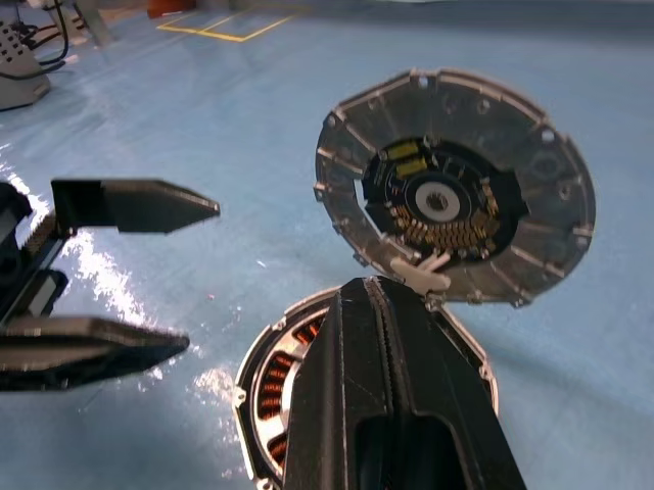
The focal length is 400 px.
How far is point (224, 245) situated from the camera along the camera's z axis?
0.894 feet

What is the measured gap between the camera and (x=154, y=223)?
19.0 centimetres

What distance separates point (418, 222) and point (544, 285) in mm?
44

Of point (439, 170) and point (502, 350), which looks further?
point (502, 350)

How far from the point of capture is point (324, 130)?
12.7 cm

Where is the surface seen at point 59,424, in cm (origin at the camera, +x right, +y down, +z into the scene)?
(-13.0, 8.9, 19.8)

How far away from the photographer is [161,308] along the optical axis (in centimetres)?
24.0

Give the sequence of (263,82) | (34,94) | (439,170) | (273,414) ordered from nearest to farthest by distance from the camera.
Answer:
(439,170) → (273,414) → (263,82) → (34,94)

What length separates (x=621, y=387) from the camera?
166 mm

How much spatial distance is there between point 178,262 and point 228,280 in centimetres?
4.5

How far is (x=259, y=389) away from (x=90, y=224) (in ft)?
0.37

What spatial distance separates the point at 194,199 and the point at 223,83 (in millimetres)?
369

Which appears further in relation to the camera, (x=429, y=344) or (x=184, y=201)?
(x=184, y=201)

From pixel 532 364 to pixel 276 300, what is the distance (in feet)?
0.43

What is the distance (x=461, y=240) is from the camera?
0.13 meters

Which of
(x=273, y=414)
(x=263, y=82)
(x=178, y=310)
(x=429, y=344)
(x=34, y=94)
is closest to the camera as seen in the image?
(x=429, y=344)

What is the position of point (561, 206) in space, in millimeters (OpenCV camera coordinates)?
(62, -10, 105)

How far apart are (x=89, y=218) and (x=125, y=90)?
45.9cm

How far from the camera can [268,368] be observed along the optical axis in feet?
0.53

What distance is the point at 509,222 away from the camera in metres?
0.12

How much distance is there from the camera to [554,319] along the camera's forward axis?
0.19 metres

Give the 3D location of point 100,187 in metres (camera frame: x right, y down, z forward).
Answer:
(-0.102, -0.027, 0.184)

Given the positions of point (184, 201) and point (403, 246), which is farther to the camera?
point (184, 201)
